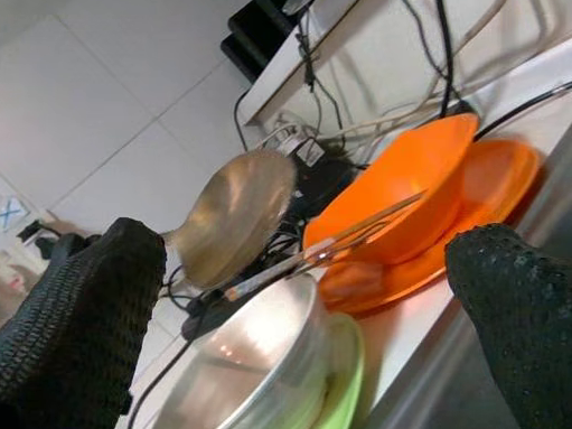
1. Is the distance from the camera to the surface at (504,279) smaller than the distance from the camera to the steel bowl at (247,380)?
yep
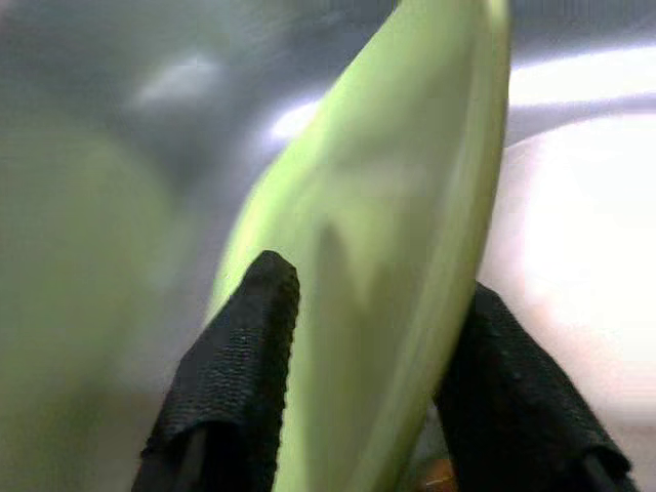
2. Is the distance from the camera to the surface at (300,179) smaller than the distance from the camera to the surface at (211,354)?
nope
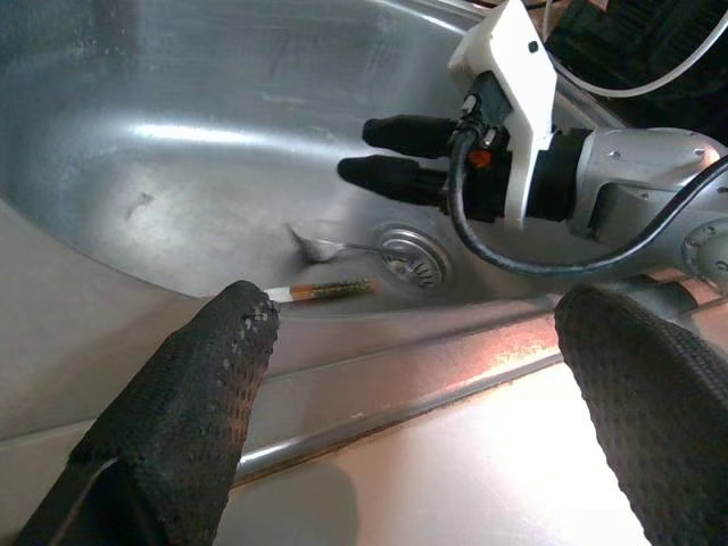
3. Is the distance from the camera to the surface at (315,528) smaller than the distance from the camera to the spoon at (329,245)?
yep
